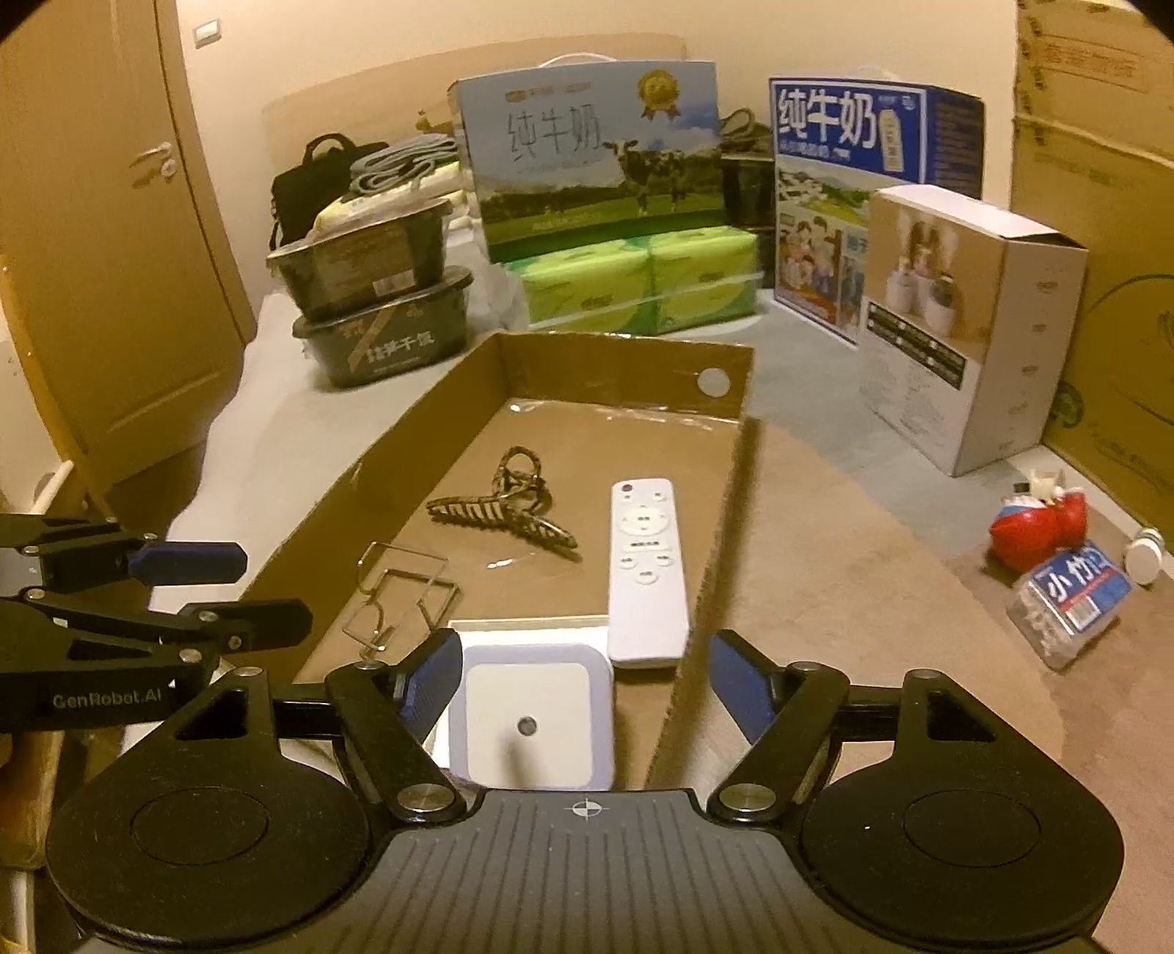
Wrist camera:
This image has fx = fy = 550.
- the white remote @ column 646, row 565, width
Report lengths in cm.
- 3.9 centimeters.
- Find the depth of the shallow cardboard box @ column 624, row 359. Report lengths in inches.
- 16.1 inches.
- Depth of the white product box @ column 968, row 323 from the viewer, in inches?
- 10.8 inches.
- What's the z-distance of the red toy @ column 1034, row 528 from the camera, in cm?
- 23.2 centimeters.
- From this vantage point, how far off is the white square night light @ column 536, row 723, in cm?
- 19.3 centimeters.
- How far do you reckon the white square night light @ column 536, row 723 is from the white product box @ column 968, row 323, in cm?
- 33.9 centimeters.
